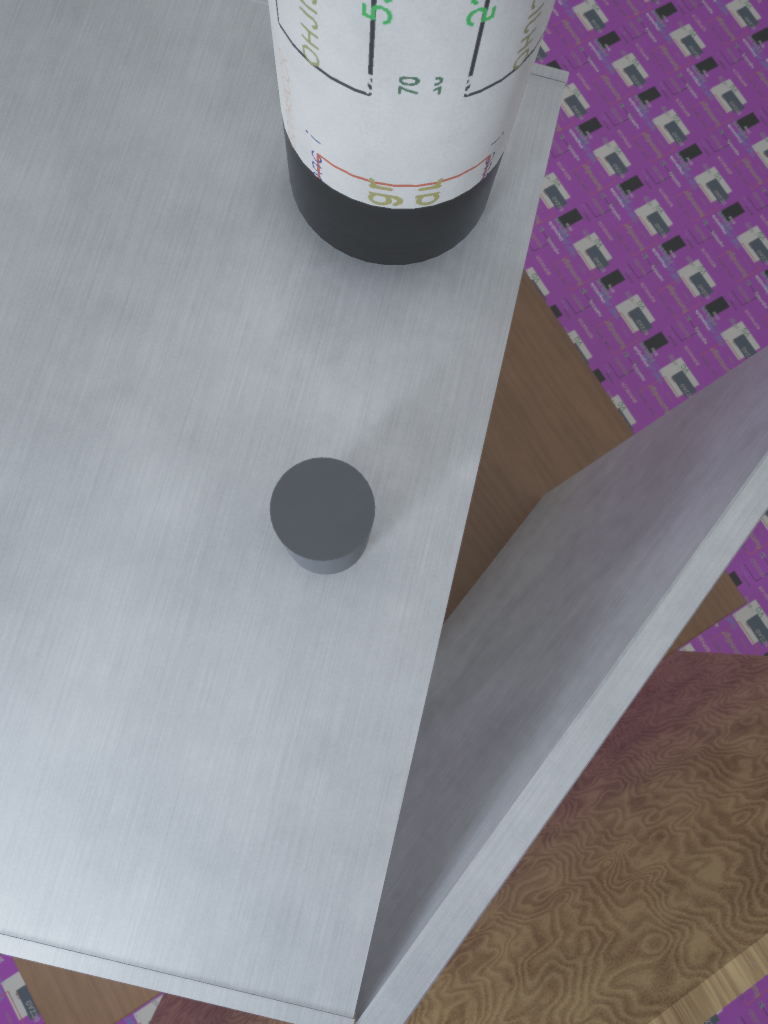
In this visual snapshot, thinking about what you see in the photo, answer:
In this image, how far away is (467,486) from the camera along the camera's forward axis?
0.911 ft

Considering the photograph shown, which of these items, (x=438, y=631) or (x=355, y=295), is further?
(x=355, y=295)

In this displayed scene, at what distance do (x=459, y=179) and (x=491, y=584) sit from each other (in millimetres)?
522

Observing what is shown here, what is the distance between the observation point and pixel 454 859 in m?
0.27

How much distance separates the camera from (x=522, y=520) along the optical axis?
0.87m

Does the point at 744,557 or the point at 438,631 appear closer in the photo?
the point at 438,631

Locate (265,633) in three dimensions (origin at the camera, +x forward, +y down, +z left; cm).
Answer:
(26.3, 4.6, 4.5)

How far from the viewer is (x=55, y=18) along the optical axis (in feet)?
0.99

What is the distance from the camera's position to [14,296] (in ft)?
0.92

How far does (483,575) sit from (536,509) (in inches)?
4.07

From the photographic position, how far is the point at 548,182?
169.7 centimetres

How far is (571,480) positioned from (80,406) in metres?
0.58

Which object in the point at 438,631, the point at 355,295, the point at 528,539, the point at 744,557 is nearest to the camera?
the point at 438,631

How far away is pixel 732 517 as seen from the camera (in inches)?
11.10

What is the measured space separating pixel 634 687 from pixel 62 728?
21.7 cm

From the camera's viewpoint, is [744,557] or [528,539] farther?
[744,557]

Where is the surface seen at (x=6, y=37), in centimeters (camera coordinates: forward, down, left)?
(29.9, -20.6, 16.4)

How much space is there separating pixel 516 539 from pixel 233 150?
0.58 meters

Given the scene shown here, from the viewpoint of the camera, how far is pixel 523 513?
87.3 centimetres

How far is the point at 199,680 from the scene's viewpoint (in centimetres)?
25.9

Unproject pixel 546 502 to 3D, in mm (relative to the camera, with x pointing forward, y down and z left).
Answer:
(803, -11, -190)

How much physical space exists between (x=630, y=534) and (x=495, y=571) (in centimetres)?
38.6

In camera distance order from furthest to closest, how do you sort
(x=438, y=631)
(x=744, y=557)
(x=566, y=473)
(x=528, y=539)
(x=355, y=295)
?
(x=744, y=557) → (x=566, y=473) → (x=528, y=539) → (x=355, y=295) → (x=438, y=631)
